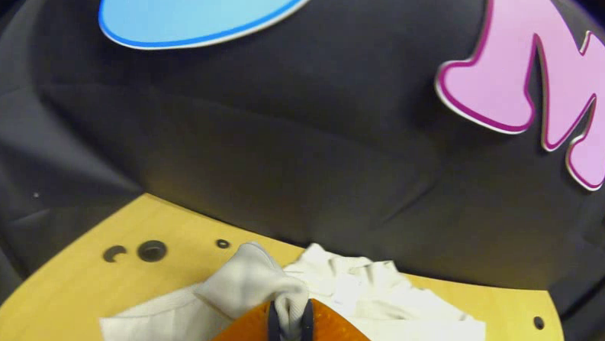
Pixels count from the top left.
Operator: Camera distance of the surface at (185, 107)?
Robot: 253 mm
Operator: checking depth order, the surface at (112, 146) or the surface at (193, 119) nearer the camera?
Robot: The surface at (193, 119)
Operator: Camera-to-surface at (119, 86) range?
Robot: 242 mm
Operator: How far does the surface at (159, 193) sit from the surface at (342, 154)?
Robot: 355 mm
